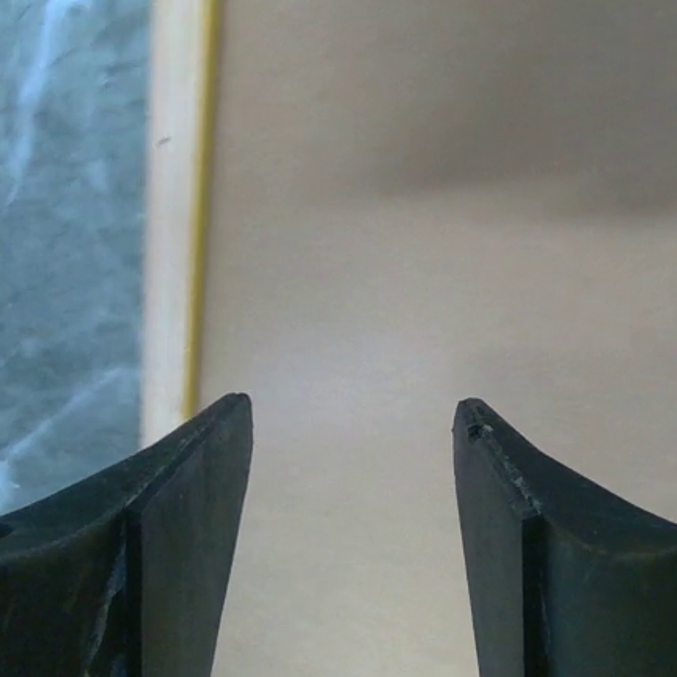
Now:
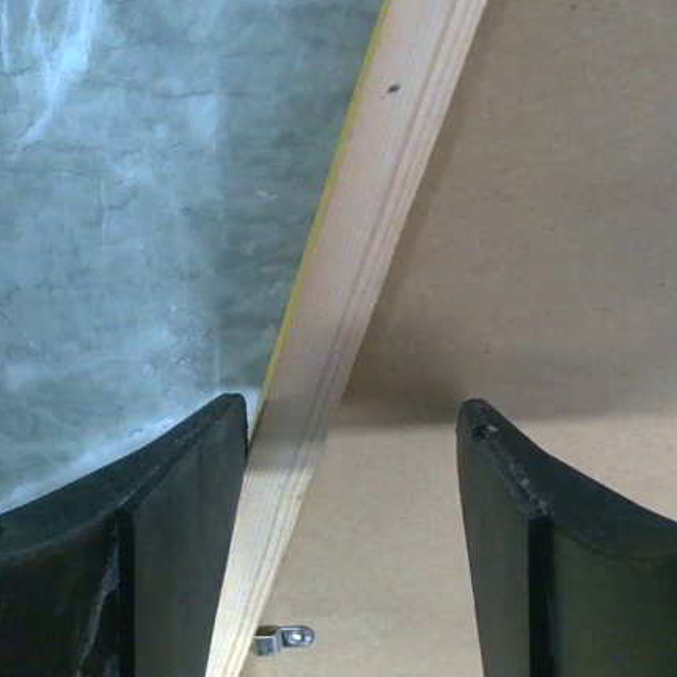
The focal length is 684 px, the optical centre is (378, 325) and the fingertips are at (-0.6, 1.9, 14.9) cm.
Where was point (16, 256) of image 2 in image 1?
[15, 271]
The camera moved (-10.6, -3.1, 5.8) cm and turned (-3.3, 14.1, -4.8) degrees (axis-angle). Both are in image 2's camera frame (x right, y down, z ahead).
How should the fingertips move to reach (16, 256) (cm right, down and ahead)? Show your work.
Same point in image 1: (15, 271)
Lens distortion: small
Corrected for the turn = (15, 271) rotated by (3.3, -14.1, 4.8) degrees = (-234, 173)
Parallax in x = -234 - 16 = -250 px
Pixels from centre = -234 - 378 = -612 px
Depth = (focal length · move right - pixels from centre · move ahead) / parallax = (684 · (-10.6) - (-612) · 5.8) / (-250) = (-7250.4 - (-3549.6)) / (-250) = -3700.8 / (-250) = 14.8 cm
Right of the camera = (x - centre x) · depth / focal length = (16 - 378) · 14.8 / 684 = -7.8 cm
Down from the camera = (y - centre y) · depth / focal length = (256 - 325) · 14.8 / 684 = -1.5 cm
Offset = (right, down, depth) - fingertips = (-7.8, -1.5, 14.8) - (-0.6, 1.9, 14.9) = (-7.2, -3.4, -0.1) cm
Would the fingertips close on that exact spot? no
